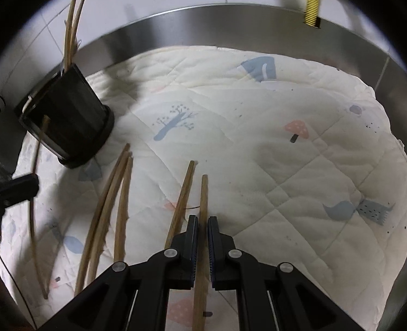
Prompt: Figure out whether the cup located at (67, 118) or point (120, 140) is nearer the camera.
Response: The cup located at (67, 118) is closer to the camera.

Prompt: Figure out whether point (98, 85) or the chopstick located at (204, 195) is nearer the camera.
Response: The chopstick located at (204, 195) is closer to the camera.

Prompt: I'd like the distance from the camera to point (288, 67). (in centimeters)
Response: It's roughly 17.8 cm from the lens.

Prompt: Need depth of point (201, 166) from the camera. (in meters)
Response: 0.154 m, roughly.

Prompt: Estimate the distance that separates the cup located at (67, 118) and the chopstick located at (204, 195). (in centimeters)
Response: Roughly 17.4 cm in a straight line.

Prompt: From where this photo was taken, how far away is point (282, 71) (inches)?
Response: Approximately 7.1 in.

